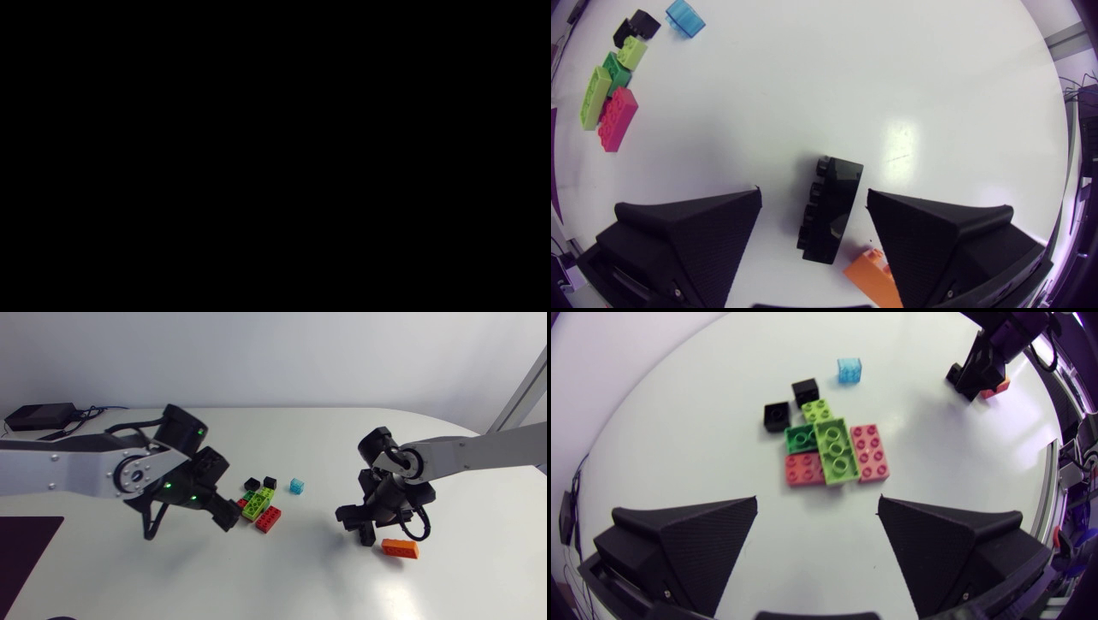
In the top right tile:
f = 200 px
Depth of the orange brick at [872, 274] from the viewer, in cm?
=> 11.0 cm
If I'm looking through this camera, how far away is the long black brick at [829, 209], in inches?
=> 4.3 in
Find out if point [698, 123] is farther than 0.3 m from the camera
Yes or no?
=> no
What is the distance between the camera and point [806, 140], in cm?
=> 13.3 cm
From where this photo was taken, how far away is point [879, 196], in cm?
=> 9.8 cm
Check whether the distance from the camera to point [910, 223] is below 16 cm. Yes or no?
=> yes
